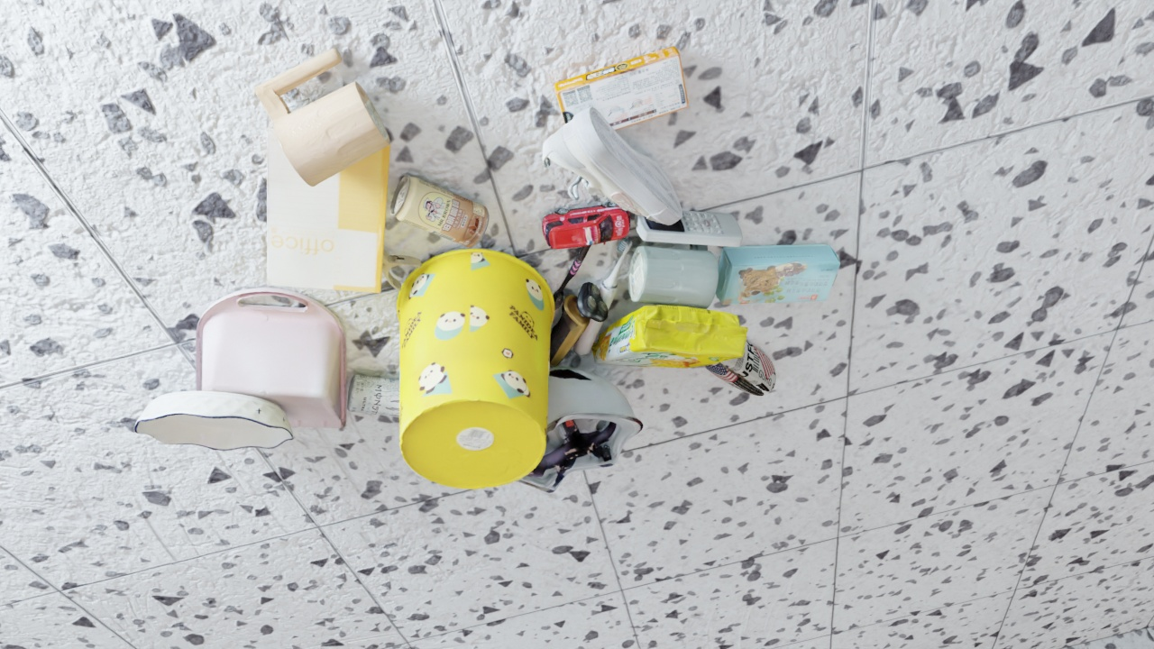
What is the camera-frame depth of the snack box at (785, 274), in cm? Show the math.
Opposite edges: (718, 274), (838, 271)
Physical size across the line of sight ≈ 17.9 cm
Size in pixels = sqrt((838 - 718)^2 + (274 - 271)^2) = 120 px
Focal length ≈ 830 px
Distance = focal length * physical size / size in pixels = 830 * 17.9 / 120 = 123.8 cm
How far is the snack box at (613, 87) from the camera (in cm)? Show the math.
Opposite edges: (560, 112), (683, 75)
Physical size across the line of sight ≈ 15.6 cm
Size in pixels = sqrt((683 - 560)^2 + (112 - 75)^2) = 128 px
Distance = focal length * physical size / size in pixels = 830 * 15.6 / 128 = 101.2 cm
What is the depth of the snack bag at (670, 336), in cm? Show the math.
Opposite edges: (600, 336), (747, 343)
Physical size across the line of sight ≈ 21.6 cm
Size in pixels = sqrt((747 - 600)^2 + (343 - 336)^2) = 147 px
Distance = focal length * physical size / size in pixels = 830 * 21.6 / 147 = 122.0 cm
